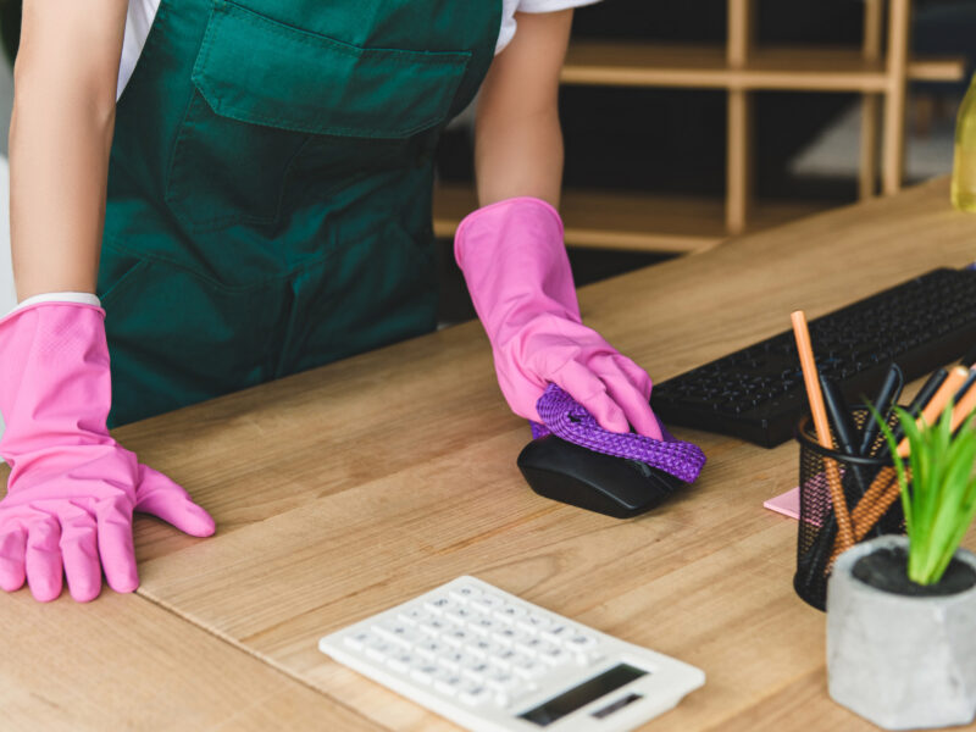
<question>The black mesh pencil holder: how wide?
(A) 0.07 m
(B) 0.13 m</question>
<answer>A</answer>
<question>What's the span of the pencil located at (821, 427) along its longest direction?
(A) 0.10 m
(B) 0.16 m
(C) 0.07 m</question>
<answer>B</answer>
<question>For the log: distance between the pencil located at (821, 427) and the purple microfiber cloth located at (614, 442)?
(A) 0.21 m
(B) 0.10 m
(C) 0.05 m
(D) 0.03 m</question>
<answer>A</answer>
<question>How far from the camera would you say the purple microfiber cloth is?
(A) 2.21 m
(B) 1.50 m
(C) 1.02 m
(D) 3.27 m</question>
<answer>B</answer>
